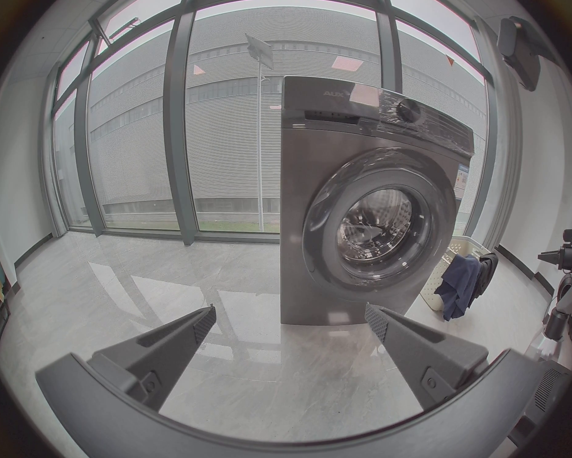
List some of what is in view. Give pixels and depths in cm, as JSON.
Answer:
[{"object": "big grey building", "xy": [232, 146], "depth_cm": 100.0}]

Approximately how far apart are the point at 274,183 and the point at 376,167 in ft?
2.824

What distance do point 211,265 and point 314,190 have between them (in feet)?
2.913

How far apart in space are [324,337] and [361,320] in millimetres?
177

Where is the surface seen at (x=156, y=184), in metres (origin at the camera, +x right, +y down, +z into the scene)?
(-1.091, -0.370, 1.090)

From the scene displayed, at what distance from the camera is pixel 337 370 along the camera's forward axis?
0.444 meters

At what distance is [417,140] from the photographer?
0.936 ft

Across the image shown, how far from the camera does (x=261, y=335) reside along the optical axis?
1.915 ft

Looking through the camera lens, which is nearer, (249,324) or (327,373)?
(327,373)

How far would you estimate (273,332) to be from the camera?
0.601 metres

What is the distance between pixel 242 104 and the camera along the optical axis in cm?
87.1

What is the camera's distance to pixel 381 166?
0.322 meters

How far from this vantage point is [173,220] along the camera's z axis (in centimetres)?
123.6

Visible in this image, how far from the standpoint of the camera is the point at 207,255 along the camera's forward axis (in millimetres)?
1076

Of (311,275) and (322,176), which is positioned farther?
(311,275)

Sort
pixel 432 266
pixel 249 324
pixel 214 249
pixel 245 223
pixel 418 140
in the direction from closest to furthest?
pixel 418 140
pixel 432 266
pixel 249 324
pixel 214 249
pixel 245 223

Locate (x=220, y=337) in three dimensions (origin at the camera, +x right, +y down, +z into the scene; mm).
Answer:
(-274, 451, 557)

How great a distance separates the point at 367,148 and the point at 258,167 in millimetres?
876
